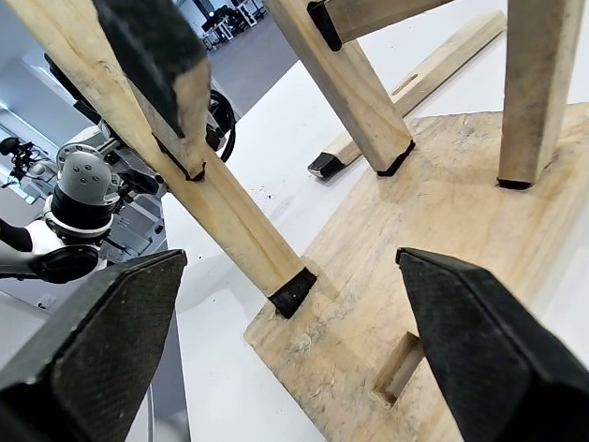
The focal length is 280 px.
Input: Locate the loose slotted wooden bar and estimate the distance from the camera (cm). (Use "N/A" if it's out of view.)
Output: (436, 67), 29 centimeters
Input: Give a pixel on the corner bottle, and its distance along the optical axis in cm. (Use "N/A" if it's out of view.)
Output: N/A
